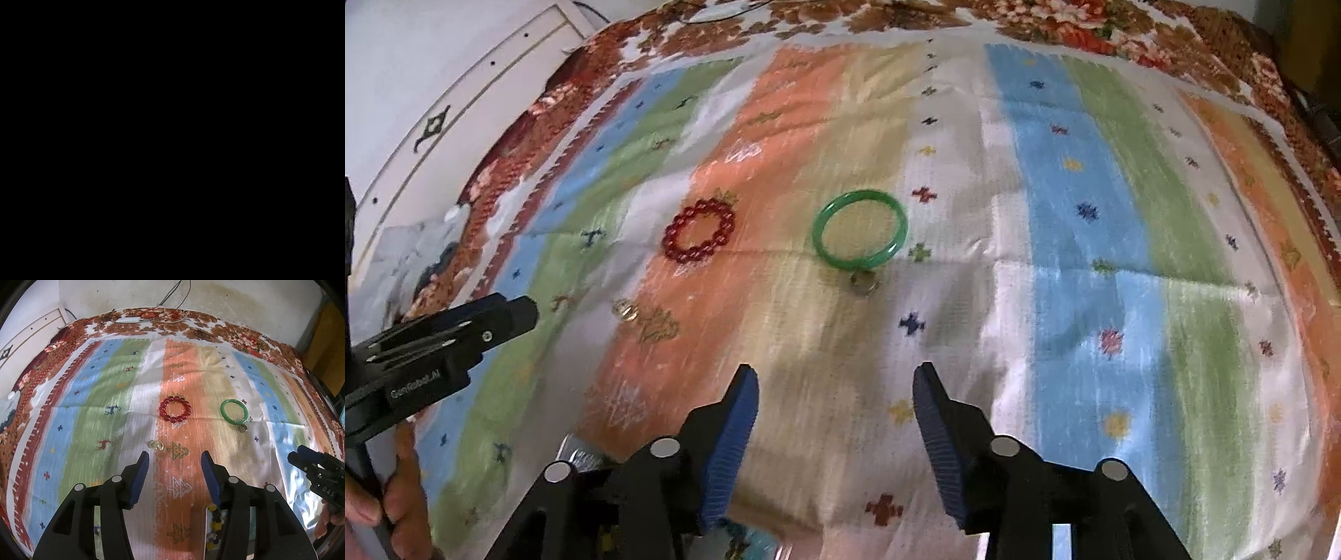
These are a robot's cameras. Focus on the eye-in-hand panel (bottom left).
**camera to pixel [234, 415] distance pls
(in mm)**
Looks like 305 millimeters.

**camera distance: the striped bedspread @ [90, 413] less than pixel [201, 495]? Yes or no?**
no

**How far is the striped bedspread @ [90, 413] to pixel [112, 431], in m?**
Approximately 0.076 meters.

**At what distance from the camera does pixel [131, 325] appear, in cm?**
Somewhere near 55.7 centimeters.

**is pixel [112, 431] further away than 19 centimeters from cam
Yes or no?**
yes

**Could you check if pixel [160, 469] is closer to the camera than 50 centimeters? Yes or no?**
yes

